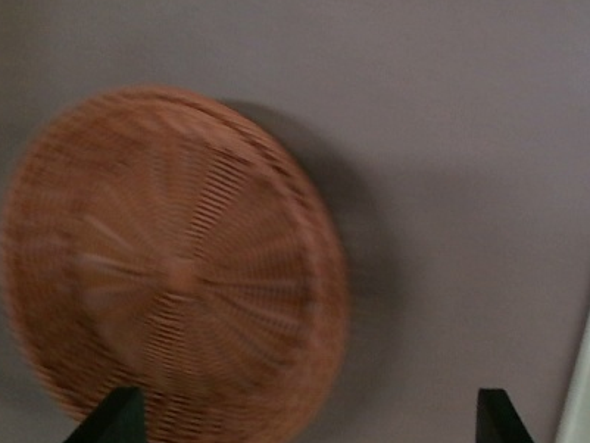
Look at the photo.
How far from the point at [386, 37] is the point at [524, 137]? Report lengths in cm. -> Just about 11.7 centimeters.
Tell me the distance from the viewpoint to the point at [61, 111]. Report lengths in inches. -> 19.9 inches from the camera.
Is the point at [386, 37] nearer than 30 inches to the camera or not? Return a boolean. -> True
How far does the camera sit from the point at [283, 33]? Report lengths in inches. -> About 16.4 inches from the camera.
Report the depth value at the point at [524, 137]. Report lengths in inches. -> It's roughly 14.4 inches from the lens.
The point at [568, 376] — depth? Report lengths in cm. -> Around 38.5 centimeters.
